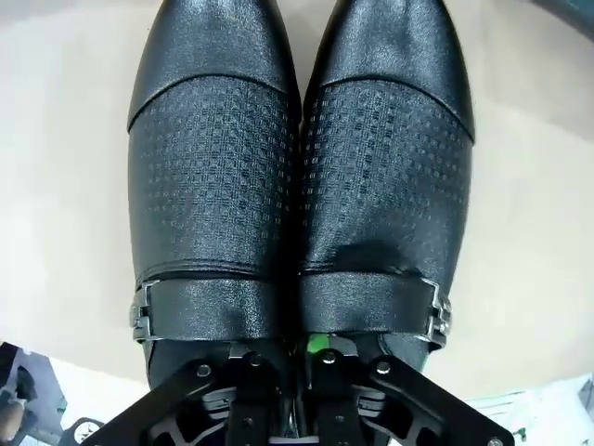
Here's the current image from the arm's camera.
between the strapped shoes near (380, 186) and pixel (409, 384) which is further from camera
strapped shoes near (380, 186)

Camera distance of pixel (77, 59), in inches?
5.9

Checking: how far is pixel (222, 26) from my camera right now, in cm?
11.6

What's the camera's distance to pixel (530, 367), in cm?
26.5

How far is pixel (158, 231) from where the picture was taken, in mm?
119

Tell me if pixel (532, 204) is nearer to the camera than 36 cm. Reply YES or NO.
YES

